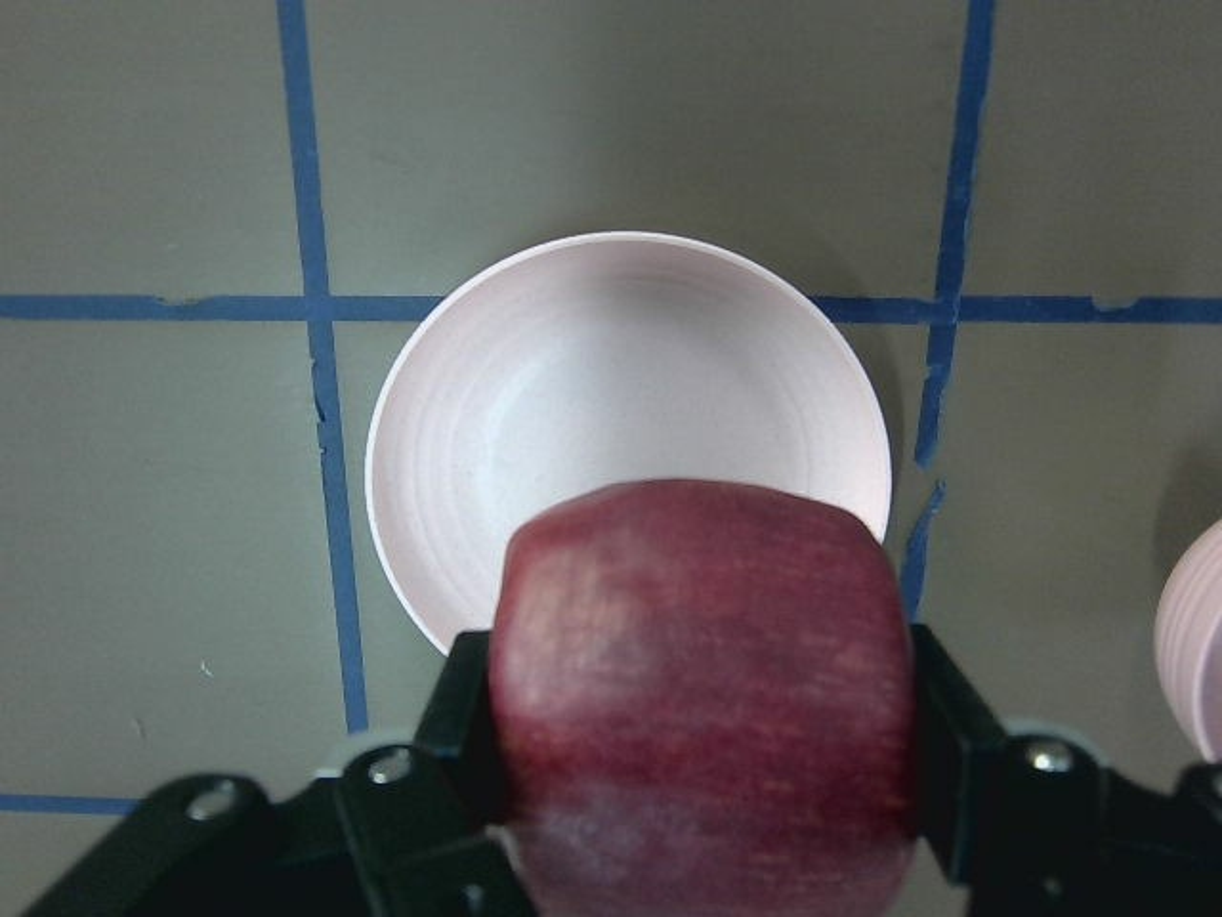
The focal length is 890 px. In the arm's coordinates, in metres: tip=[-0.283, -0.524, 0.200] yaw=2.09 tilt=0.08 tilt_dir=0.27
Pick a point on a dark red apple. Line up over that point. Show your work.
Dark red apple: pixel (701, 658)
Going straight down, the gripper lands at: (690, 672)
Gap right in the image ≈ 0.000 m
Gap up in the image ≈ 0.021 m
Image right, in the arm's axes = (cos(yaw), sin(yaw)) = (cos(2.09), sin(2.09)) = (-0.496, 0.868)
Image up, in the arm's axes = (-sin(yaw), cos(yaw)) = (-0.868, -0.496)
Move = gap right × image right + gap up × image up = 0.000 × (-0.496, 0.868) + 0.021 × (-0.868, -0.496) = (-0.018, -0.010) m
Goal = tip + move = (-0.283, -0.524) + (-0.018, -0.010) = (-0.301, -0.534) m
Length of the move = √((-0.018)² + (-0.010)²) = 0.021 m
Lined up before the move (within 0.02 m)? 0.021 ≥ 0.02, so no
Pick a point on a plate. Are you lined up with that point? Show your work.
Plate: pixel (604, 358)
Going straight down, the gripper lands at: (690, 672)
Gap right in the image ≈ -0.028 m
Gap up in the image ≈ 0.021 m
Image right, in the arm's axes = (cos(yaw), sin(yaw)) = (cos(2.09), sin(2.09)) = (-0.496, 0.868)
Image up, in the arm's axes = (-sin(yaw), cos(yaw)) = (-0.868, -0.496)
Move = gap right × image right + gap up × image up = -0.028 × (-0.496, 0.868) + 0.021 × (-0.868, -0.496) = (-0.004, -0.035) m
Goal = tip + move = (-0.283, -0.524) + (-0.004, -0.035) = (-0.287, -0.559) m
Length of the move = √((-0.004)² + (-0.035)²) = 0.035 m
Lined up (within 0.02 m)? 0.035 ≥ 0.02, so no
